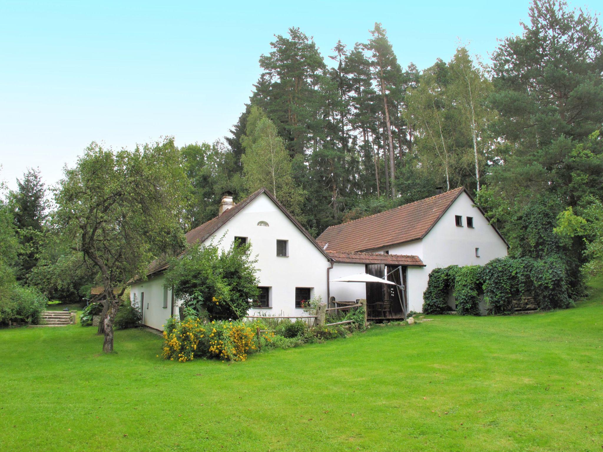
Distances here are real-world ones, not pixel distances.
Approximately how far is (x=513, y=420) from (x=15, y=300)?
2739cm

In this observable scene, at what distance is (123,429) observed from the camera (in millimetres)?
6074

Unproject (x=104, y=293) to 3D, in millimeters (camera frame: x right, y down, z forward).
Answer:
(-6525, 2230, 14547)

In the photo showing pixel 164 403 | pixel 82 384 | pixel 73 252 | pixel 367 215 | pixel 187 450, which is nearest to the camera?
pixel 187 450

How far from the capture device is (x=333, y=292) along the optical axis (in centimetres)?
2058

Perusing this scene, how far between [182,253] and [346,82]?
1373 inches

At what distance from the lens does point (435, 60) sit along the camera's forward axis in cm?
4125

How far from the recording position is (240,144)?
49.4 metres

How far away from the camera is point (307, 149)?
4312 cm

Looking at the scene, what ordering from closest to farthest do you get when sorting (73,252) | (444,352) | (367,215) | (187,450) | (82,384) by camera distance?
(187,450) < (82,384) < (444,352) < (73,252) < (367,215)

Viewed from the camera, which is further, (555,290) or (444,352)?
(555,290)

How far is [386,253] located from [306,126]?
19.4 meters

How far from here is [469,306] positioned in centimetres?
2052

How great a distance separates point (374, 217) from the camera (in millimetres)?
28578

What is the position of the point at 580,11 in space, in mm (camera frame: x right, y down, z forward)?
(13714, -10562, 21547)

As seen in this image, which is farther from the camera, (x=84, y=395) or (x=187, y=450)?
(x=84, y=395)

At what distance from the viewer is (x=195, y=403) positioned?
736 cm

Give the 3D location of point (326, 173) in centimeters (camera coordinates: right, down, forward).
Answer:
(244, -501, 4206)

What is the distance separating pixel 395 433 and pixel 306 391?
2.52 meters

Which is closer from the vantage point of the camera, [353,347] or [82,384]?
[82,384]

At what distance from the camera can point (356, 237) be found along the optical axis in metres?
27.6

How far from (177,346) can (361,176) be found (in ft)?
117

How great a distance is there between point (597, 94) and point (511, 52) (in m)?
5.23
